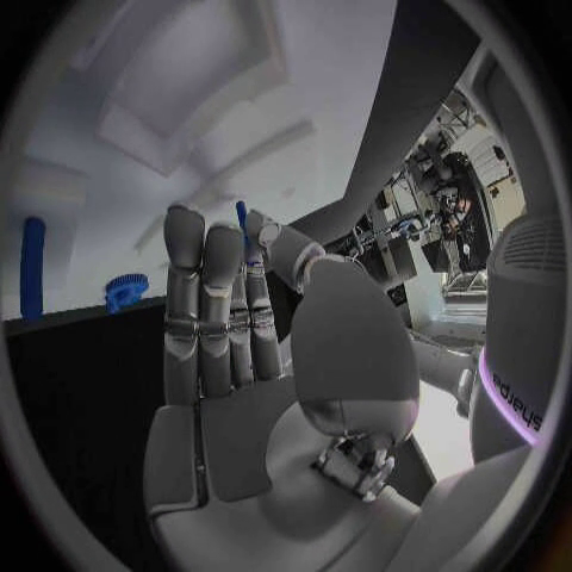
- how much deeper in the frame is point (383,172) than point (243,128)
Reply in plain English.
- by 12.3 cm
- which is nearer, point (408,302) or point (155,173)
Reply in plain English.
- The nearer one is point (155,173).
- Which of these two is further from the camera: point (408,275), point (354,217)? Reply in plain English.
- Point (408,275) is the more distant one.
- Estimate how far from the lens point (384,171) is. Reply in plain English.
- About 19.4 cm.
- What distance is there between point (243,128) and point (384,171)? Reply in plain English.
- Somewhere around 22.4 cm.
